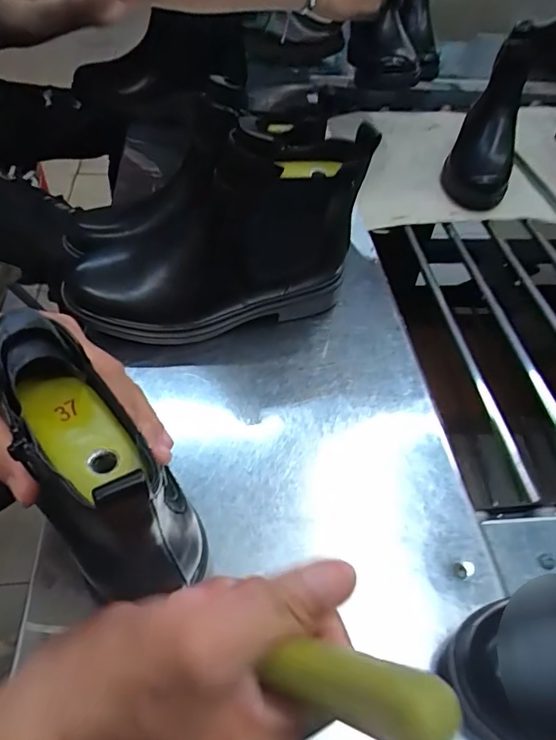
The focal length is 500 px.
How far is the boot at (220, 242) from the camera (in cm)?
43.6
